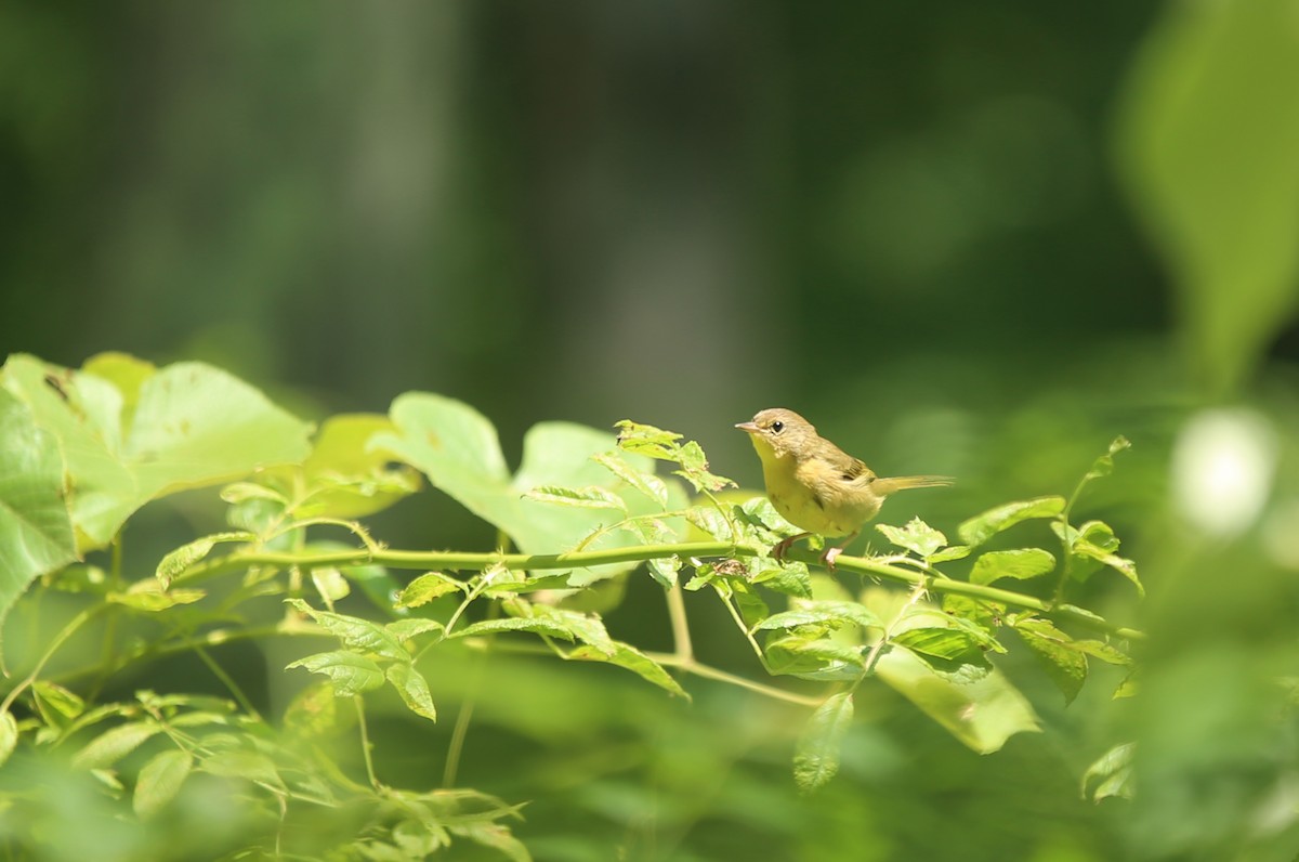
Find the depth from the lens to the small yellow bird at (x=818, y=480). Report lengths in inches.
41.8 in

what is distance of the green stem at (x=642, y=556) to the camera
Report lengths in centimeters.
78.6 cm

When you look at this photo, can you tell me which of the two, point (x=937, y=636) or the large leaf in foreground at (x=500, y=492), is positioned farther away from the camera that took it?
the large leaf in foreground at (x=500, y=492)

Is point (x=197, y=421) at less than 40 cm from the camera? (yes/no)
no

